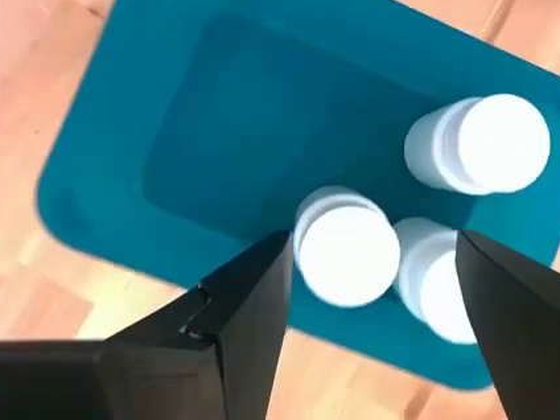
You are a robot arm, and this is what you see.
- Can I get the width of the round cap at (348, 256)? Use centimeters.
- ~3.5 centimeters
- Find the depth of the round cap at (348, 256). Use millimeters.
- ~151 millimeters
